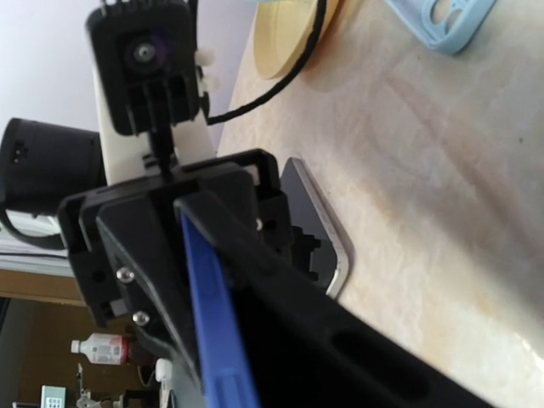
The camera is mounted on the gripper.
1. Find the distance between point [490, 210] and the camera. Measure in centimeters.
17 centimeters
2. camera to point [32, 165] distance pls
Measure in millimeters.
222 millimeters
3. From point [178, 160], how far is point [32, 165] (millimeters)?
93 millimeters
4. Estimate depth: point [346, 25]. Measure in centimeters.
31 centimeters
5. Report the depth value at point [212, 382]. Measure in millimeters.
66 millimeters
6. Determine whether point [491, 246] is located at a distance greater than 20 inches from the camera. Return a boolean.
False
